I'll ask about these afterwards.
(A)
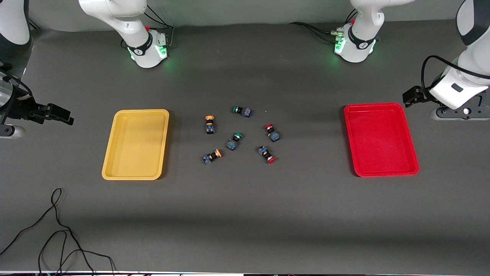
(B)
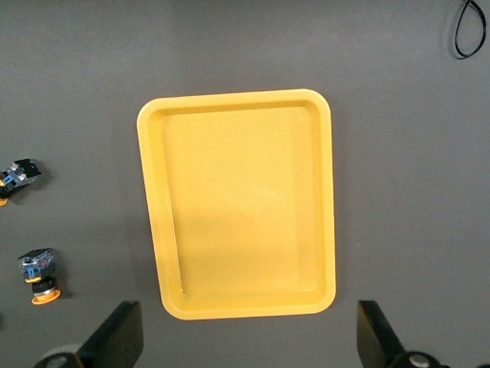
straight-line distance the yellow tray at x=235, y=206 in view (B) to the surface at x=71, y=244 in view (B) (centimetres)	26.9
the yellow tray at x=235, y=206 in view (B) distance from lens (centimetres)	55.9
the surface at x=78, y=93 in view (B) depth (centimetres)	54.1
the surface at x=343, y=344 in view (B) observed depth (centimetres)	59.9
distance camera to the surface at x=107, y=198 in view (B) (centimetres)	57.2
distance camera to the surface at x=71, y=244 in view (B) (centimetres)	59.4
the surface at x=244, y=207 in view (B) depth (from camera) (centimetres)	55.8
